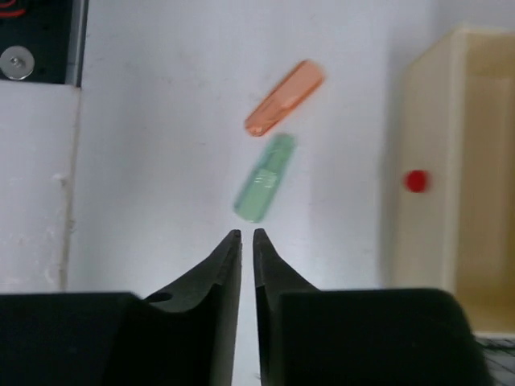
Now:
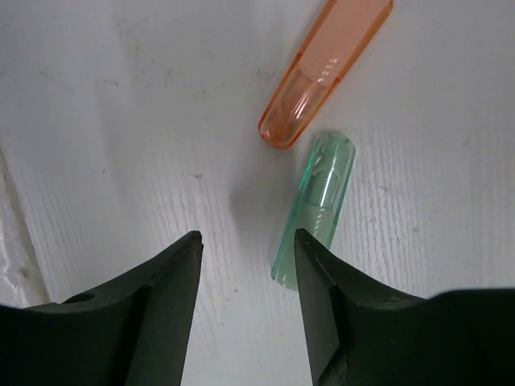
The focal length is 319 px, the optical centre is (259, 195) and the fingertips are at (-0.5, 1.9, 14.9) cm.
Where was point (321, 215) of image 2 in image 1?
[272, 176]
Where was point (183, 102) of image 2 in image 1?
[206, 101]
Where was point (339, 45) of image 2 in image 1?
[295, 91]
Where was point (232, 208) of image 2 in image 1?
[219, 166]
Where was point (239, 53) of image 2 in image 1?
[242, 83]
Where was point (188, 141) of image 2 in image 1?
[203, 122]
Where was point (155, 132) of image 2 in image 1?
[185, 113]
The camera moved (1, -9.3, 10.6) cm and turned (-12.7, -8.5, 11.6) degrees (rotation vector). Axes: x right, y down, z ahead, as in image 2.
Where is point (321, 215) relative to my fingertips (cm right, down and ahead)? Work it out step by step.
Same point in image 1: (272, 176)
Lens distortion: small
Without the rotation = (272, 176) rotated by (12.7, 8.5, -11.6) degrees = (310, 95)
Parallax in y = 95 − 215 = -120 px
Pixels from centre = 95 − 195 = -100 px
Depth = (focal length × move down − pixels from centre × move ahead) / parallax = (319 × (-9.3) − (-100) × 10.6) / (-120) = (-2966.7 − (-1060)) / (-120) = -1906.7 / (-120) = 15.9 cm
Right of the camera = (x − centre x) × depth / focal length = (321 − 259) × 15.9 / 319 = 3.1 cm
Down from the camera = (y − centre y) × depth / focal length = (215 − 195) × 15.9 / 319 = 1.0 cm
From the fingertips = (right, down, depth) − fingertips = (3.1, 1.0, 15.9) − (-0.5, 1.9, 14.9) = (3.6, -0.9, 1.0) cm
Between the fingers? maybe
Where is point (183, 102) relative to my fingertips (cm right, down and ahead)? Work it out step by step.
Same point in image 1: (206, 101)
Lens distortion: small
Without the rotation = (206, 101) rotated by (12.7, 8.5, -11.6) degrees = (224, 30)
Parallax in y = 30 − 102 = -72 px
Pixels from centre = 30 − 195 = -165 px
Depth = (focal length × move down − pixels from centre × move ahead) / parallax = (319 × (-9.3) − (-165) × 10.6) / (-72) = (-2966.7 − (-1749)) / (-72) = -1217.7 / (-72) = 16.9 cm
Right of the camera = (x − centre x) × depth / focal length = (183 − 259) × 16.9 / 319 = -4.0 cm
Down from the camera = (y − centre y) × depth / focal length = (102 − 195) × 16.9 / 319 = -4.9 cm
From the fingertips = (right, down, depth) − fingertips = (-4.0, -4.9, 16.9) − (-0.5, 1.9, 14.9) = (-3.5, -6.8, 2.0) cm
Between the fingers? no
